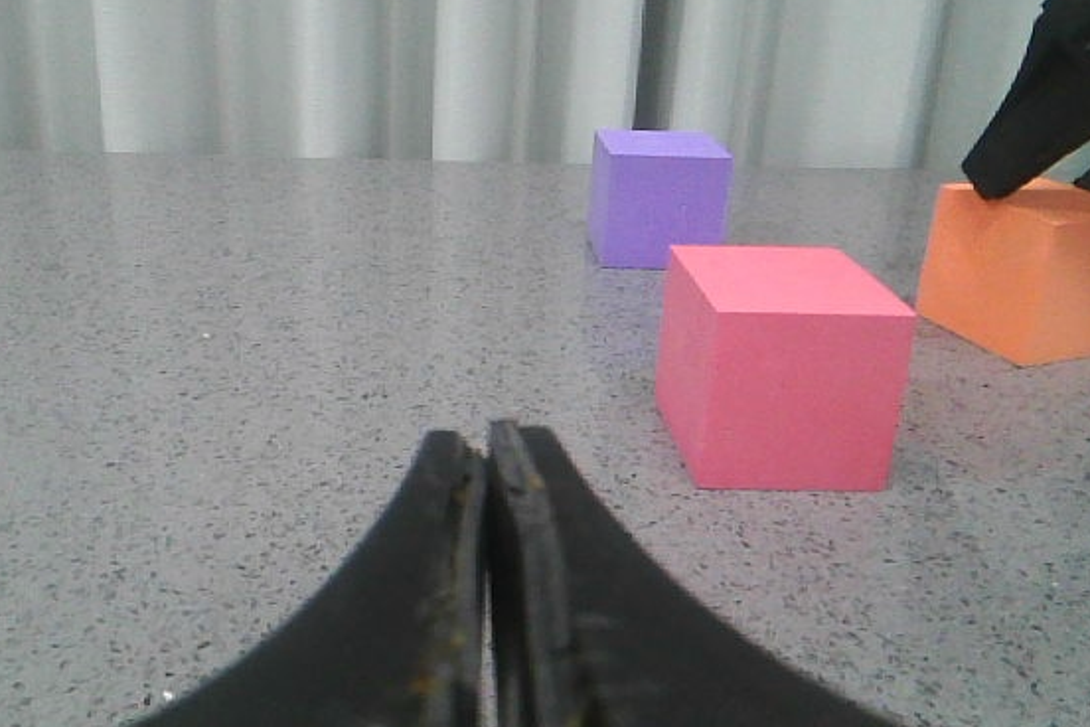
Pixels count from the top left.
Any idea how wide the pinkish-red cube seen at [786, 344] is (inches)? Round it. 3 inches
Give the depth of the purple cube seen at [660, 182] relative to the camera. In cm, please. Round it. 48 centimetres
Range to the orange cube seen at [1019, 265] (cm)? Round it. 40 centimetres
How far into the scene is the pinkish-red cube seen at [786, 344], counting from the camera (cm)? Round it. 29 centimetres
